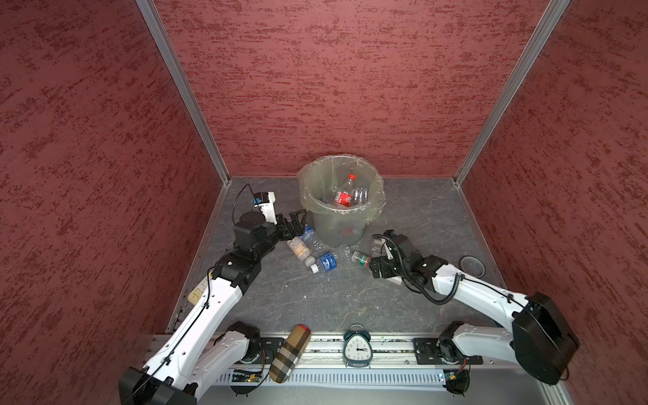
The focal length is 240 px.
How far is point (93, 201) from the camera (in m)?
0.579
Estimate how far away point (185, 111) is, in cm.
95.2
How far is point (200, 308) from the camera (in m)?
0.465
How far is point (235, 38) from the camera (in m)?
0.786
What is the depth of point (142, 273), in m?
0.731
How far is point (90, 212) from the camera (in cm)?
57.4
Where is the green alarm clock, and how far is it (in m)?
(357, 349), 0.728 m
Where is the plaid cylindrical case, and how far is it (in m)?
(286, 358), 0.713 m
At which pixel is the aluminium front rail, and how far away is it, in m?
(319, 350), 0.770 m
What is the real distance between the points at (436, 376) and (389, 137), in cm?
87.8
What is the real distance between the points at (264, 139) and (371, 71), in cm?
53.1
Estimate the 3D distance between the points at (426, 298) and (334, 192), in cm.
52.3
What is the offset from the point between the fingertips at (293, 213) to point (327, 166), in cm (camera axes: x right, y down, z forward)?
10.1, -16.7, 15.6
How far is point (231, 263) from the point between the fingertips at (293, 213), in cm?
26.1
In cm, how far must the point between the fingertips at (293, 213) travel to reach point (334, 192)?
26.5
